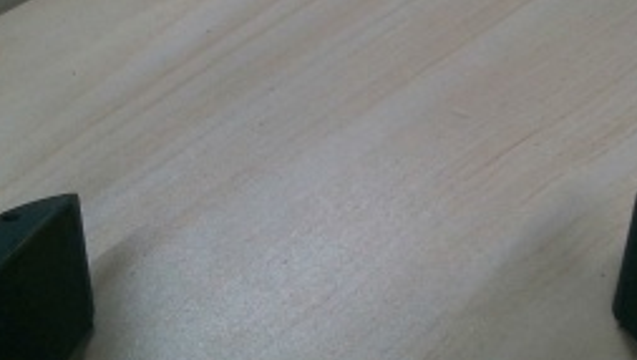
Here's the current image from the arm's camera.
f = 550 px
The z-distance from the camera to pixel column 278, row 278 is 0.13 m.
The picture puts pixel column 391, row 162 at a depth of 0.14 m.
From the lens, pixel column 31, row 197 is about 0.14 m away.
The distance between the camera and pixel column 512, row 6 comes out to 0.17 m.
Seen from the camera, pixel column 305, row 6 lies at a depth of 0.16 m.
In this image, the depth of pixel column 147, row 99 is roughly 0.15 m.
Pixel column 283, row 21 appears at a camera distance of 0.16 m.
